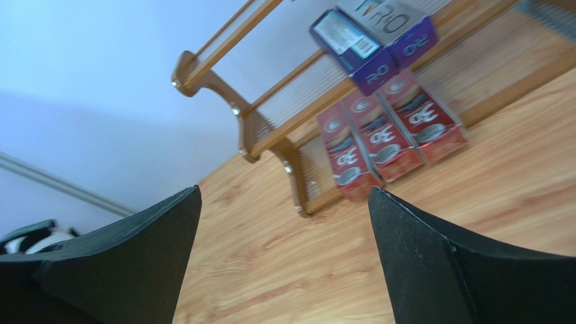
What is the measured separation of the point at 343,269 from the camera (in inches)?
16.65

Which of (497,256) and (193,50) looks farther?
(193,50)

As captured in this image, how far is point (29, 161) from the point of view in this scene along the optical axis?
838 mm

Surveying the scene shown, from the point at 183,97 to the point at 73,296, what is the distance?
0.710m

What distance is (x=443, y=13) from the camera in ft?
1.099

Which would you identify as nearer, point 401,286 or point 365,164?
point 401,286

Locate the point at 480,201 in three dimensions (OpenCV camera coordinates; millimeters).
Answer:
(234, 48, 344)

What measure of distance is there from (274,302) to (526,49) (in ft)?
1.744

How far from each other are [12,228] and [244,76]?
2.416ft

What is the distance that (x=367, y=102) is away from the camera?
0.488 m

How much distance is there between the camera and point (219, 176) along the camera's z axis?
0.853 m

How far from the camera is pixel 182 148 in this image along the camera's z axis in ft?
2.741

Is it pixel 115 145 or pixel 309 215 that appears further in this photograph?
pixel 115 145

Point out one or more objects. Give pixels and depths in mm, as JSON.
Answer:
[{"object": "shelf", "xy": [296, 178], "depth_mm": 545}]

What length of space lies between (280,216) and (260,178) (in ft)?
0.470

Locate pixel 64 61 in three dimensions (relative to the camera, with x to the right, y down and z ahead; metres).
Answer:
(-0.486, -0.220, 0.635)

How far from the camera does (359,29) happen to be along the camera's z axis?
1.192 ft

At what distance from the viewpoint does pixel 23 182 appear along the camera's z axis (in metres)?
0.833
